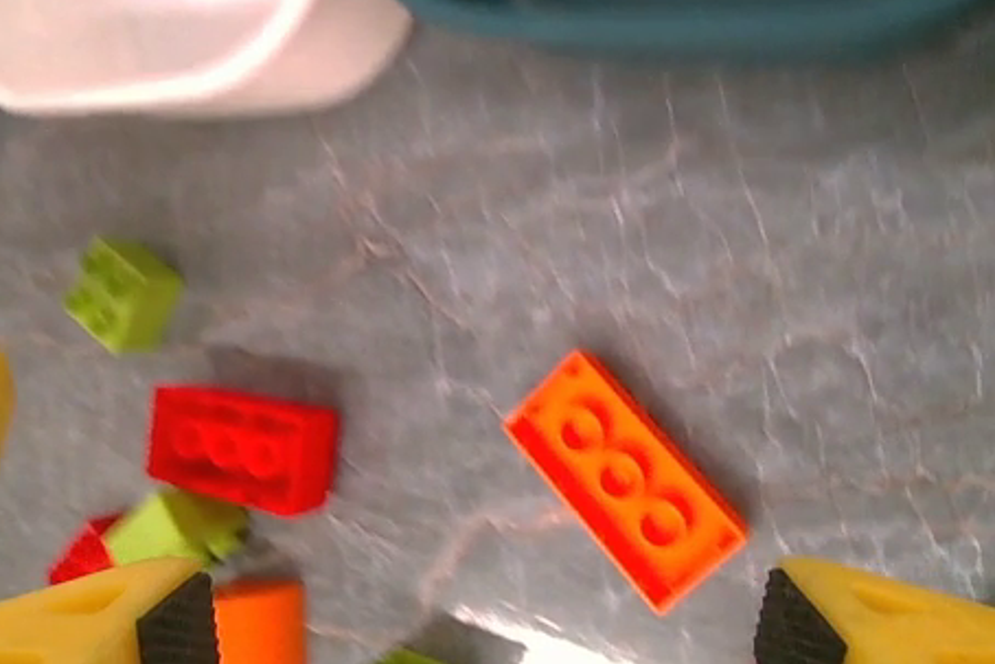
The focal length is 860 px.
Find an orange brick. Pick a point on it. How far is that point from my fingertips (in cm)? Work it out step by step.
Where the fingertips would meet: pixel (485, 597), depth ≈ 9.3 cm
Orange brick: pixel (627, 481), depth ≈ 22.9 cm
Ahead = object depth − fingertip depth = 22.9 − 9.3 = 13.6 cm
Right of the fingertips ≈ 3.8 cm
Down from the fingertips ≈ 2.0 cm
Straight-line distance = √(ahead² + right² + down²) = √(13.6² + 3.8² + 2.0²) = 14.3 cm
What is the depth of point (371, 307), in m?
0.280
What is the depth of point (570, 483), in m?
0.234
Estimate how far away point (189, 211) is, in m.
0.319
